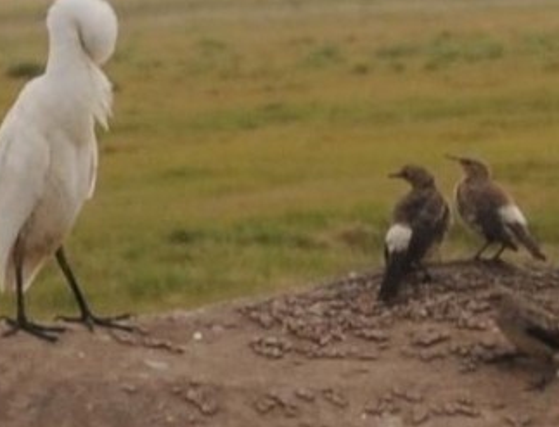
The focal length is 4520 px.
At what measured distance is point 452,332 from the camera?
36.6 feet

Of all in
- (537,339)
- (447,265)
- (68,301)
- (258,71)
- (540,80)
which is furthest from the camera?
(258,71)

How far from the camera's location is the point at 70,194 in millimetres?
13421

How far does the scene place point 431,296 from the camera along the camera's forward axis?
11.7 metres

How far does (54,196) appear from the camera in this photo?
13429mm

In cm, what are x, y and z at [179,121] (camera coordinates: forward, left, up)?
(5755, 128, 117)

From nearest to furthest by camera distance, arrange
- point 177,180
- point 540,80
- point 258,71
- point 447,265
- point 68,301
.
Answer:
1. point 447,265
2. point 68,301
3. point 177,180
4. point 540,80
5. point 258,71

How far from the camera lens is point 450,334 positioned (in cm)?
1113

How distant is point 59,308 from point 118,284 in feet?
10.5

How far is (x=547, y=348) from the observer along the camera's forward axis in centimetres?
1050

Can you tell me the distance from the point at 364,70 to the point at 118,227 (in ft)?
120

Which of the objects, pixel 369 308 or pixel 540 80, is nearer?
pixel 369 308

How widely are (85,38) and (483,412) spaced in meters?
2.65

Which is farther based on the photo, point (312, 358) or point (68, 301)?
point (68, 301)

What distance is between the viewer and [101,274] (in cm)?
3116

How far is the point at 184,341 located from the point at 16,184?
2.26 meters

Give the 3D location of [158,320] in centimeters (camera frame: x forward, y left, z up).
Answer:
(1159, 31, -27)

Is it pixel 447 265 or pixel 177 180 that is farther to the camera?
pixel 177 180

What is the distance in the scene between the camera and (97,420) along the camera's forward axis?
10.4m

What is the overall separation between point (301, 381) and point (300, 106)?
48.5 meters

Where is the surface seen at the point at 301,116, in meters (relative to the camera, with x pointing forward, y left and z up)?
(56.77, -0.28, 1.22)

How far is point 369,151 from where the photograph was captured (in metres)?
48.1

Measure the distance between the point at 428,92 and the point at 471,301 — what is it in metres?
51.4
